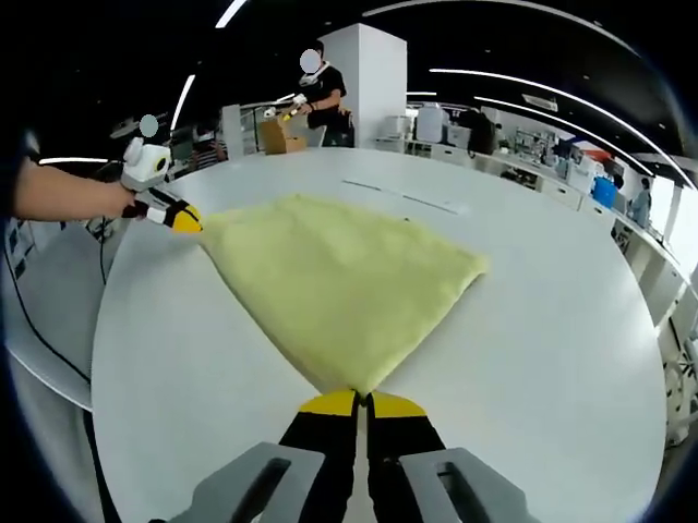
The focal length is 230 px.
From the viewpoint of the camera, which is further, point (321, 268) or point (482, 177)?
point (482, 177)

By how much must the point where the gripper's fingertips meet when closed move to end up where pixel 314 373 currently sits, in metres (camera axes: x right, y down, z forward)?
(-0.038, 0.004, 0.008)

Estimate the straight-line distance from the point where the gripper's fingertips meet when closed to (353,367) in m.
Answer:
0.014

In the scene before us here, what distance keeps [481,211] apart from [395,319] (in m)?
0.342

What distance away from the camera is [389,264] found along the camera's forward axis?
0.677 ft

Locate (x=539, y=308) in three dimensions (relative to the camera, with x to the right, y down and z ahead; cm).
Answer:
(18.4, 3.0, 17.9)

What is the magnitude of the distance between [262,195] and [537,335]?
1.773 ft

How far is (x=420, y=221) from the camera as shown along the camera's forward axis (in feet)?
1.081

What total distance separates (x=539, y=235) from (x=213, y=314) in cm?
48.8

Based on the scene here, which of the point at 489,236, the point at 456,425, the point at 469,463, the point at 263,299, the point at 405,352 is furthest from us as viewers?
the point at 489,236

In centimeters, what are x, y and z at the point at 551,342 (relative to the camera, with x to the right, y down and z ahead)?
(17.3, 5.6, 14.5)

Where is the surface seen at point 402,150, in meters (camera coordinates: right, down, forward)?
(0.582, -1.625, 2.550)

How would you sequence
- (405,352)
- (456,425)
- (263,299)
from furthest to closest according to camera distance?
(263,299) → (405,352) → (456,425)

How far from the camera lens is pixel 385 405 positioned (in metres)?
0.087

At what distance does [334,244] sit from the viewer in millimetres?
236

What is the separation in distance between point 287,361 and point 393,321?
78 millimetres

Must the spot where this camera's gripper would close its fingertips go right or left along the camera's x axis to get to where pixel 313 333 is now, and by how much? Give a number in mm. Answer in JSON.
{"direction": "left", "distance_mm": 41}

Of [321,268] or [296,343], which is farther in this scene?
[321,268]

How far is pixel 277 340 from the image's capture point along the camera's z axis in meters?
0.160

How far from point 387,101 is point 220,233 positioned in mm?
3423

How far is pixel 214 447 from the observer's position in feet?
0.294

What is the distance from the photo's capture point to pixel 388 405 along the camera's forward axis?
87 mm

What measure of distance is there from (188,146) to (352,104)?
178.24 inches

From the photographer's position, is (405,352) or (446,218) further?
(446,218)

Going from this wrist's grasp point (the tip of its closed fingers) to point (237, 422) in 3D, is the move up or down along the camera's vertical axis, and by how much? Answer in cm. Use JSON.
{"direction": "down", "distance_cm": 3.1}

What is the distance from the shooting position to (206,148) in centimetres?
158.2

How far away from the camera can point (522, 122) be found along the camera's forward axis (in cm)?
349.8
